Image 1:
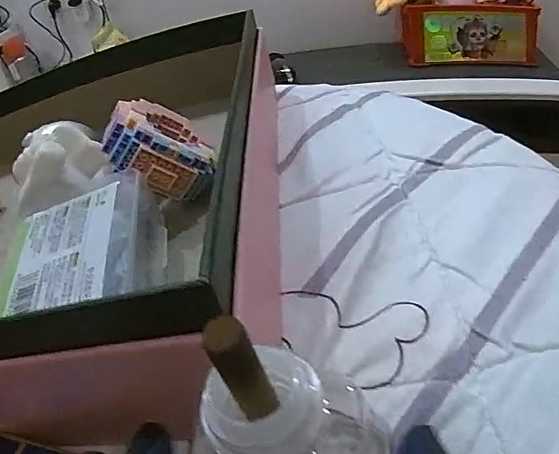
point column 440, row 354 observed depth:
13.1 centimeters
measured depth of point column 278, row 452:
7.4 centimeters
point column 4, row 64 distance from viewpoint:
118.8 centimeters
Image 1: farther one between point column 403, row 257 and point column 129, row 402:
Point column 403, row 257
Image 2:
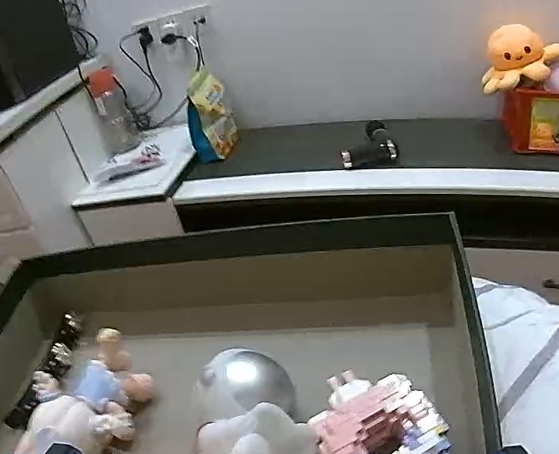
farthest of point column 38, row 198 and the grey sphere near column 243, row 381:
Point column 38, row 198
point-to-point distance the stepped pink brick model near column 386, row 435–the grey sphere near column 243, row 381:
6.2 centimeters
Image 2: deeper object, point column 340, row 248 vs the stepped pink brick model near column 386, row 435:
Point column 340, row 248
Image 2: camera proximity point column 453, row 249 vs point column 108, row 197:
Point column 453, row 249
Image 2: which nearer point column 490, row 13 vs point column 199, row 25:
Point column 490, row 13
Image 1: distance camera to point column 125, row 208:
16.3 centimeters
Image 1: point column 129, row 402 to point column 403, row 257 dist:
10.3 centimeters
